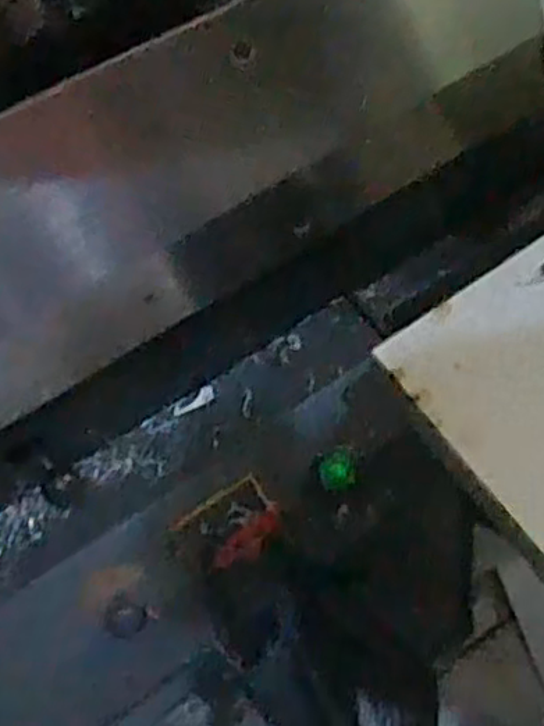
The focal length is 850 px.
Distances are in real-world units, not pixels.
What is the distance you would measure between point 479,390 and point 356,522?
7.78 inches

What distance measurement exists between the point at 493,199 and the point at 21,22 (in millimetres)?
386

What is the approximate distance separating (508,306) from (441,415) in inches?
2.92

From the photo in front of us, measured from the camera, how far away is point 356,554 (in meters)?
0.603

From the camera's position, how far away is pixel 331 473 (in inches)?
23.20

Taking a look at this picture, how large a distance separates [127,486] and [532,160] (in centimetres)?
39.1

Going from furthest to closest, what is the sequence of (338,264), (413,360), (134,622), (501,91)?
(338,264) → (134,622) → (501,91) → (413,360)

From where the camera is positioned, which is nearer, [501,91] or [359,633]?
[501,91]

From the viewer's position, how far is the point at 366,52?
46.7cm

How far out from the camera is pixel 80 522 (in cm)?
58.8

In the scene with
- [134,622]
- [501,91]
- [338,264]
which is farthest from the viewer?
[338,264]

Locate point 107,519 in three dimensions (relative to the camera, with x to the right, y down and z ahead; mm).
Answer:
(-105, 100, 590)

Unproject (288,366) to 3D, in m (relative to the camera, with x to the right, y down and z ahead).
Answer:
(0.013, 0.002, 0.617)

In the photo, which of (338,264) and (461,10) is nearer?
(461,10)

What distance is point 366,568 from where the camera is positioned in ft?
1.982

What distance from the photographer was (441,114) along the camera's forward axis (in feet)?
1.680

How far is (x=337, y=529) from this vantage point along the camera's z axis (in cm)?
60.1

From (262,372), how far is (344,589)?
0.158 metres

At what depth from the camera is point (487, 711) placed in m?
0.922

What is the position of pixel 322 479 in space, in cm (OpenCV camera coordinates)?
(3.5, 7.7, 58.9)

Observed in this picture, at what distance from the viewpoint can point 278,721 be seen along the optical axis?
0.576m

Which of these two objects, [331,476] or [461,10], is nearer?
[461,10]

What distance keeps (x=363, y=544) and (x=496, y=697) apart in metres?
0.419
